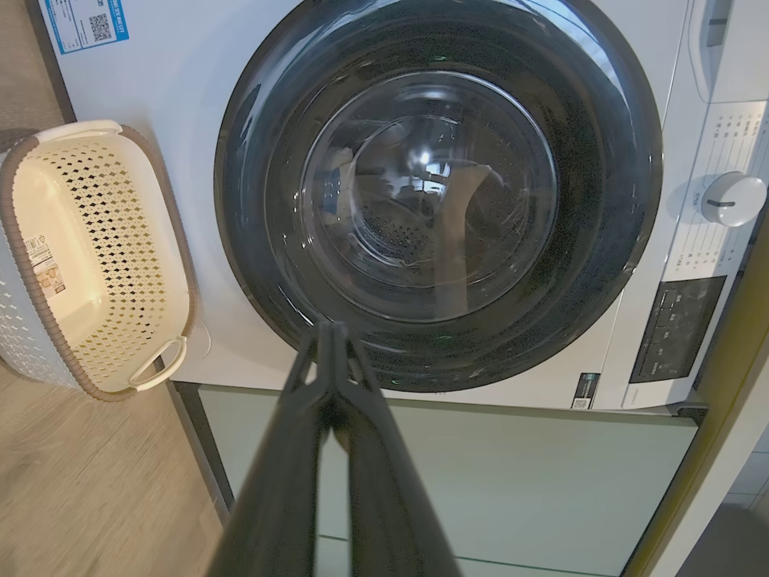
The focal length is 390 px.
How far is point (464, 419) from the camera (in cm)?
57.0
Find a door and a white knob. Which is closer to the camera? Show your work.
Door: pixel (437, 193), depth ≈ 46.0 cm
White knob: pixel (730, 199), depth ≈ 36.9 cm
Depths: 36.9 < 46.0
Answer: white knob
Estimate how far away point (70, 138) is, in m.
0.384
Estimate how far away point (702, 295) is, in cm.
42.7
